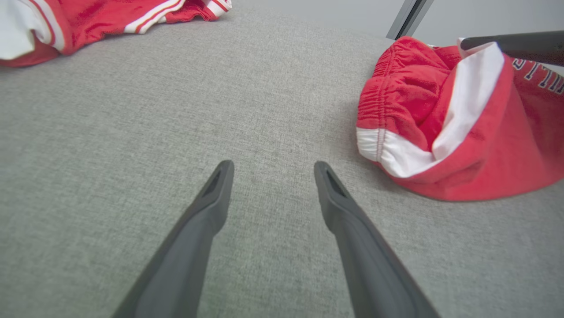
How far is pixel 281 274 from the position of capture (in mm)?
104

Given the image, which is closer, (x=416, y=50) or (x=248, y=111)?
(x=248, y=111)

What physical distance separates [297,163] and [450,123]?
10.0 cm

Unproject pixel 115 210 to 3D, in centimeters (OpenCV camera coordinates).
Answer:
(-8.5, 3.1, 10.9)

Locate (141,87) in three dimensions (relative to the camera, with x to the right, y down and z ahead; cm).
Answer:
(-10.6, -4.8, 16.2)

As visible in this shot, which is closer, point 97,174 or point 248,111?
point 97,174

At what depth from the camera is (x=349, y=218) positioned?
0.071 m

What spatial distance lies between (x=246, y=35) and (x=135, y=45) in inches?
4.40

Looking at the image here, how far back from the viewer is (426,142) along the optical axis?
0.434 ft

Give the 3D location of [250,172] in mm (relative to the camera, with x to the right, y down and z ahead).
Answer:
(-19, 13, 133)

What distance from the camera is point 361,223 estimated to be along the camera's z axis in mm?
68

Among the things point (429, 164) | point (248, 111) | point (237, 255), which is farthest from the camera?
point (248, 111)

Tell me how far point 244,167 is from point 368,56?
8.76 inches

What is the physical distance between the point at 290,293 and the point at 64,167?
140mm

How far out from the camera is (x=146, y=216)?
0.109 meters

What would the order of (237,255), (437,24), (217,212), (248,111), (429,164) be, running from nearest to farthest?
1. (217,212)
2. (237,255)
3. (429,164)
4. (248,111)
5. (437,24)

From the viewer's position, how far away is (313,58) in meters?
0.232

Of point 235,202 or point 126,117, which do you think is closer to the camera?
point 235,202

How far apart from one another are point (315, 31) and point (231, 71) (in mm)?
162

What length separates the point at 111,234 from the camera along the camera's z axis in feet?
0.335

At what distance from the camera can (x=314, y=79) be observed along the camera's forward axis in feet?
0.668

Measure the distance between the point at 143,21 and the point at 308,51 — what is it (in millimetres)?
173

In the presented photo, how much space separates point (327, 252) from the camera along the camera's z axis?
0.113 meters
